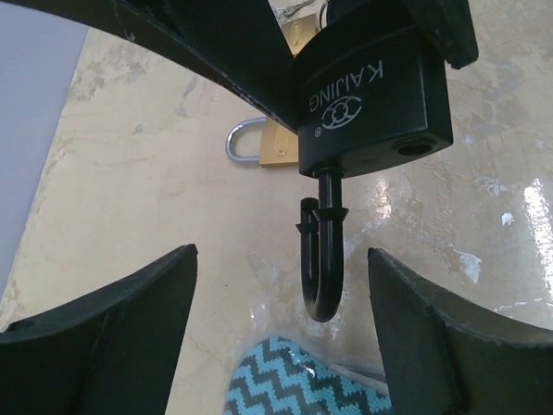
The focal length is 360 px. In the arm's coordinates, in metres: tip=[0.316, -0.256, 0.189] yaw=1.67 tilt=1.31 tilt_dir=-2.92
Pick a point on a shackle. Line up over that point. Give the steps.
Shackle: at (323, 265)
Going straight down, the gripper lands at: (378, 311)
Gap right in the image ~ 0.023 m (measured in the arm's xy plane; from this camera angle, the point appears left of the landing spot)
Gap up in the image ~ -0.009 m (measured in the arm's xy plane; from this camera angle, the point appears above the landing spot)
Image right, in the arm's axes = (cos(yaw), sin(yaw)) = (cos(1.67), sin(1.67)) = (-0.099, 0.995)
Image up, in the arm's axes = (-sin(yaw), cos(yaw)) = (-0.995, -0.099)
Move = gap right * image right + gap up * image up = 0.023 * (-0.099, 0.995) + (-0.009) * (-0.995, -0.099) = (0.007, 0.024) m
New position = tip + move = (0.316, -0.256) + (0.007, 0.024) = (0.323, -0.232) m
Length of the move = sqrt(0.007**2 + 0.024**2) = 0.025 m
Already lined up (within 0.02 m)? 0.025 >= 0.02, so no
